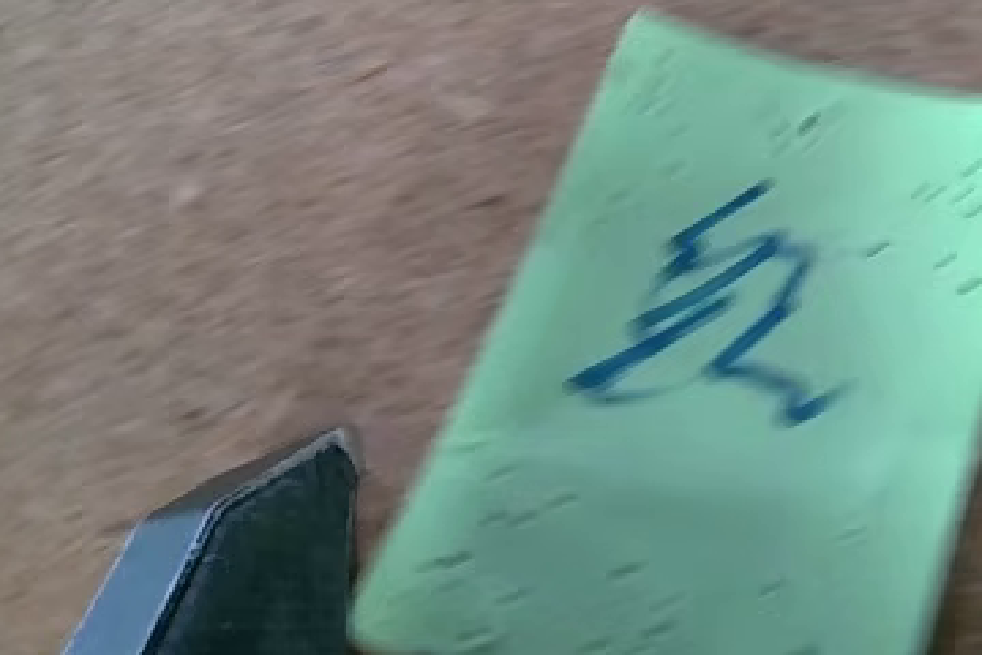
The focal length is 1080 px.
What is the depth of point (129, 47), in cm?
14.6
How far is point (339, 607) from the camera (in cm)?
9.6
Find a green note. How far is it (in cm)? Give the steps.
Position in the image: (675, 533)
Opposite edges: (487, 346), (968, 477)
Size in the image = √((968 − 487)² + (477 − 346)²) = 499 px
True size ≈ 5.2 cm
Distance = focal length × true size / size in the image = 1080 × 5.2 / 499 = 11.3 cm
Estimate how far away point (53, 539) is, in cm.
11.8
